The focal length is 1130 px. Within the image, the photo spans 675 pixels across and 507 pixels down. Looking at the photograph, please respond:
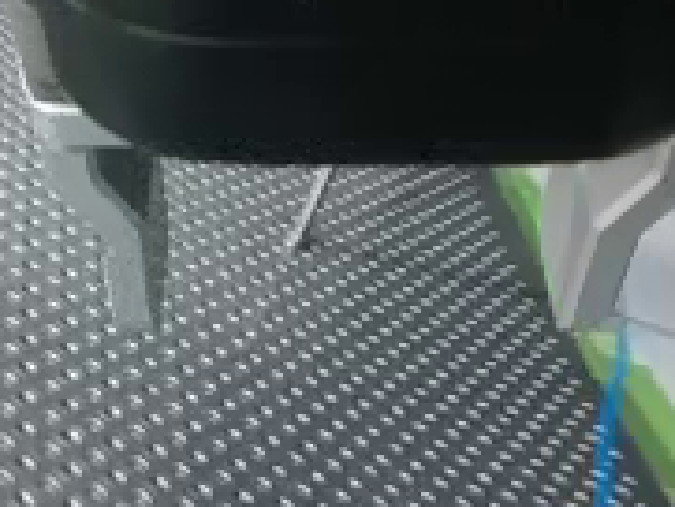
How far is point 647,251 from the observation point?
3.121 ft

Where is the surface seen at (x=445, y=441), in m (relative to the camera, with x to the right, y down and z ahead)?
(0.058, 0.101, 0.610)

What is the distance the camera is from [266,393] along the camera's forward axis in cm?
58.1

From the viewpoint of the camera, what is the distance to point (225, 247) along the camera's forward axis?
678 mm

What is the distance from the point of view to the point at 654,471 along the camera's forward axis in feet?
2.195

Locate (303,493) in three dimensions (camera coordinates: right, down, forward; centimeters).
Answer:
(-1.6, 11.3, 53.1)

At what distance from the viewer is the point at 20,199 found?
2.070 feet

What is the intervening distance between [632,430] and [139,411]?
0.320m

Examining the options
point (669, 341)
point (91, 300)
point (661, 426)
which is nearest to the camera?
point (91, 300)

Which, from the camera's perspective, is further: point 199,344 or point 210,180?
point 210,180

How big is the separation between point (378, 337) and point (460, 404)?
0.062 m

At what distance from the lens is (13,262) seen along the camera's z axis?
583 mm

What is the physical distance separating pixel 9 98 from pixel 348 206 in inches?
9.35

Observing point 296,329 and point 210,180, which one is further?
point 210,180

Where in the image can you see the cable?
(602, 493)

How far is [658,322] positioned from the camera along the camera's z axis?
84.8 centimetres

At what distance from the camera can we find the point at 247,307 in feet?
2.089

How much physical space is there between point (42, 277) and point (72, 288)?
16 millimetres
